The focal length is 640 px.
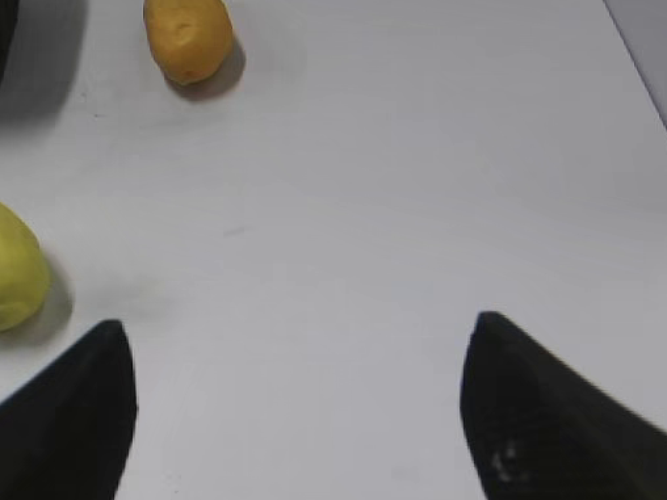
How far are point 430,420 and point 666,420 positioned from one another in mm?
114

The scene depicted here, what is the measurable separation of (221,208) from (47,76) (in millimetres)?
189

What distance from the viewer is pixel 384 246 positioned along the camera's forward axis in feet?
1.259

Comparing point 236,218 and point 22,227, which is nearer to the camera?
point 22,227

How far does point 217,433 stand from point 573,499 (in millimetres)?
262

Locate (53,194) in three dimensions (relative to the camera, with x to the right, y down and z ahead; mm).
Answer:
(-179, -35, 407)

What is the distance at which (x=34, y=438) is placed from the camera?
80 millimetres

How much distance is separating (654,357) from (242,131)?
28.2 cm

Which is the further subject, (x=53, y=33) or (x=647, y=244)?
(x=53, y=33)

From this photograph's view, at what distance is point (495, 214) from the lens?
39.7 centimetres

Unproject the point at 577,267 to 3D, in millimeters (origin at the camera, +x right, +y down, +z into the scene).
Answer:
(139, 10, 375)

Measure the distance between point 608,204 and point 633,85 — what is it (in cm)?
11.4

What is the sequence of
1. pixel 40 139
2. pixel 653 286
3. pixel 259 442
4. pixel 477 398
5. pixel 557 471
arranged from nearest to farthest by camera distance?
1. pixel 557 471
2. pixel 477 398
3. pixel 259 442
4. pixel 653 286
5. pixel 40 139

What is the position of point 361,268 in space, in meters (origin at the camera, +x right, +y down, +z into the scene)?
(0.016, 0.011, 0.375)

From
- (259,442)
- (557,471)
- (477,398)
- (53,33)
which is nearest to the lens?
(557,471)

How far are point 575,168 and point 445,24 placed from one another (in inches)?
6.53

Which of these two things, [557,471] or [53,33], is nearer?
[557,471]

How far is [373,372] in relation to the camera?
0.338m

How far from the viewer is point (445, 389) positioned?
1.092 feet

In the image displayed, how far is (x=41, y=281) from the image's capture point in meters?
0.339

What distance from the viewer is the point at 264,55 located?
0.484 metres

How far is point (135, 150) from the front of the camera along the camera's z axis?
1.407 feet

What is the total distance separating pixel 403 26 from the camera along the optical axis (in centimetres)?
50.2
